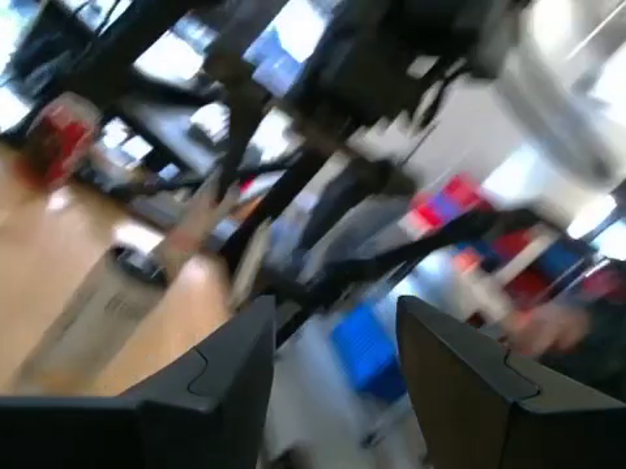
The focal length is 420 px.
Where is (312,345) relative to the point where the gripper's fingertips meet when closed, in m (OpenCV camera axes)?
(-0.012, 0.690, 2.573)

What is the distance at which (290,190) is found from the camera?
74.8cm

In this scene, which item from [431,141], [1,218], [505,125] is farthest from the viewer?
[431,141]

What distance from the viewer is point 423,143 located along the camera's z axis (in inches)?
147.15

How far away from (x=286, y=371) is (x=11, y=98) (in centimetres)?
188.5

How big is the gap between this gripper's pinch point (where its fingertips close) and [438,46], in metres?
0.235

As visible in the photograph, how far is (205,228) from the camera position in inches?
25.73

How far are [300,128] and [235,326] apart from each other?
0.778 feet

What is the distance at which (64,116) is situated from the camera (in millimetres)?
521

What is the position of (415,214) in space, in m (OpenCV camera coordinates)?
(0.617, -0.122, 2.587)

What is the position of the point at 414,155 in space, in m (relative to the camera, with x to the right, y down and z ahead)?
(0.881, -0.690, 3.740)

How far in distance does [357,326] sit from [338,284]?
2069 millimetres

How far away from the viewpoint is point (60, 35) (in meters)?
0.883

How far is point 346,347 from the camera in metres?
2.841

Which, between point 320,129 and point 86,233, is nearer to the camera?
point 320,129

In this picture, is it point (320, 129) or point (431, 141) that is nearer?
point (320, 129)

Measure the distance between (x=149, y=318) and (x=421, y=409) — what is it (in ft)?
1.622

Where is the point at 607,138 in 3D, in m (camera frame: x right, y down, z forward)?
(2.007, -0.654, 2.947)

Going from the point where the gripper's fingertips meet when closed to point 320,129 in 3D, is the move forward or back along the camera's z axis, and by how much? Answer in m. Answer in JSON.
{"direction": "forward", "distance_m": 0.192}

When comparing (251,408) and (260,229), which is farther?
(260,229)

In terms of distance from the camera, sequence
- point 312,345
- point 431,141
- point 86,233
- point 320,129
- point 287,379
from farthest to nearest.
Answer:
point 431,141
point 312,345
point 287,379
point 86,233
point 320,129

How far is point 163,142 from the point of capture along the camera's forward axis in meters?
0.870

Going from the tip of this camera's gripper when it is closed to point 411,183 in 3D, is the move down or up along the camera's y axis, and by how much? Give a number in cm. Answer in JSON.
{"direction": "up", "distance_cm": 5.9}

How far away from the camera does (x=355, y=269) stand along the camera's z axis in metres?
0.883

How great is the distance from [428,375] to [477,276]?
2.251 meters

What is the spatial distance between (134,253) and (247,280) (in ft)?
1.381

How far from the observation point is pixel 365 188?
0.310 meters
